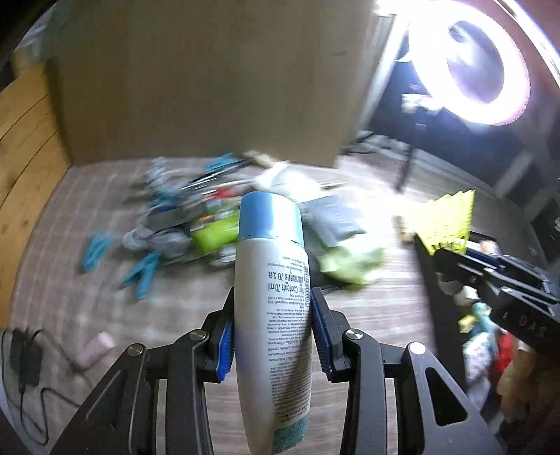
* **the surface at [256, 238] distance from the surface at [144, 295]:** 17.9 centimeters
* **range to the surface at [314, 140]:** 33.0 centimeters
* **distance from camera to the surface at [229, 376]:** 17.7 centimeters
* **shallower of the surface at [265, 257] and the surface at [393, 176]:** the surface at [265, 257]
